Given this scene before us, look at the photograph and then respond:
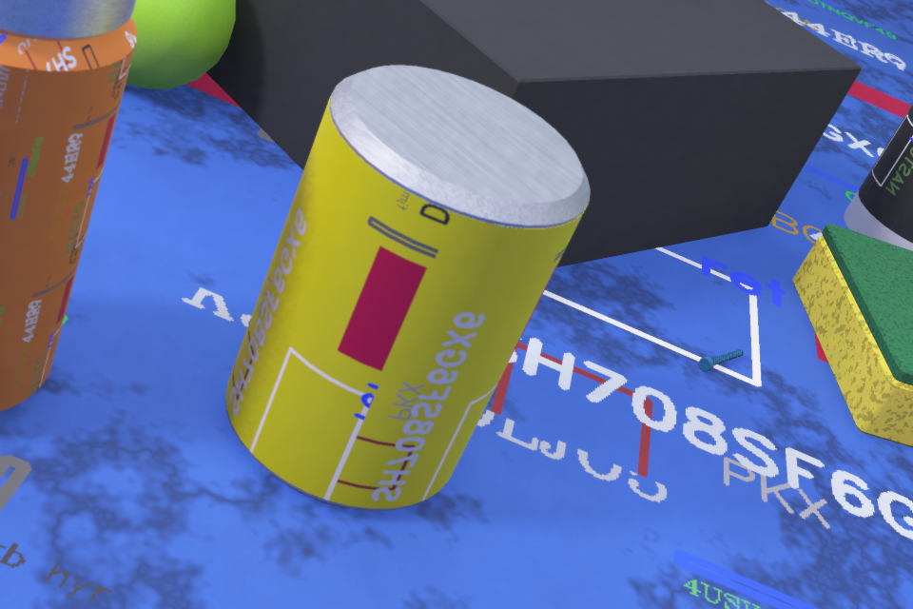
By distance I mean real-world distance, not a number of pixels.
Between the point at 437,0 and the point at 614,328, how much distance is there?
0.14 m

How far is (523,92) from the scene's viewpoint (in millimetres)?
440

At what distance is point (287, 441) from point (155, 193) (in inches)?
5.78

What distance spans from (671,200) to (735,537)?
178mm

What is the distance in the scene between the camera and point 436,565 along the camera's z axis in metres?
0.37

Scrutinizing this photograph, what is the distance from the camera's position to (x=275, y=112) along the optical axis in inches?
20.82

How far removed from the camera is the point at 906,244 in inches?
26.15

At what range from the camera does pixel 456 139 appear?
33.7 cm

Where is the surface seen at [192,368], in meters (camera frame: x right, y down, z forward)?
(-0.081, 0.020, 0.400)

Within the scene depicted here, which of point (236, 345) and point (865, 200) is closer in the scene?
point (236, 345)

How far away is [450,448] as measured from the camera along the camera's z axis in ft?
1.22

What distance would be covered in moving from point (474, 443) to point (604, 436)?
5.5 cm

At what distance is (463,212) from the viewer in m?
0.32

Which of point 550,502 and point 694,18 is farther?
point 694,18

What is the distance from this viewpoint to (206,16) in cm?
50.0

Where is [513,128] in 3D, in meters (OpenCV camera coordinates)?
(0.015, -0.048, 0.356)

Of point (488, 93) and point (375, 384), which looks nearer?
point (375, 384)
